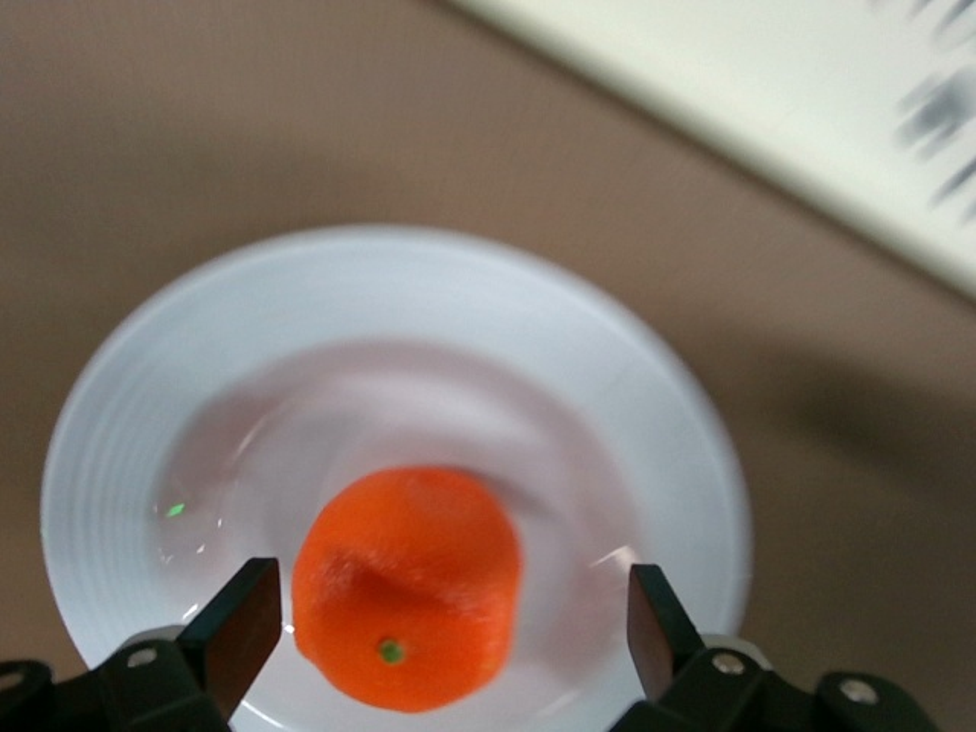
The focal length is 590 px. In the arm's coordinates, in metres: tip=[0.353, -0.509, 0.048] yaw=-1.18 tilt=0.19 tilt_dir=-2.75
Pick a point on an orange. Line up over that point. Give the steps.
Orange: at (406, 587)
Spot straight below the gripper: (455, 596)
Gap right in the image ≈ -0.013 m
Gap up in the image ≈ 0.008 m
Image right, in the arm's axes = (cos(yaw), sin(yaw)) = (cos(-1.18), sin(-1.18)) = (0.381, -0.925)
Image up, in the arm's axes = (-sin(yaw), cos(yaw)) = (0.925, 0.381)
Move = gap right * image right + gap up * image up = -0.013 * (0.381, -0.925) + 0.008 * (0.925, 0.381) = (0.002, 0.015) m
Goal = tip + move = (0.353, -0.509) + (0.002, 0.015) = (0.355, -0.494) m
Distance to move = sqrt(0.002^2 + 0.015^2) = 0.015 m
Lined up before the move (within 0.02 m)? 0.015 < 0.02, so yes
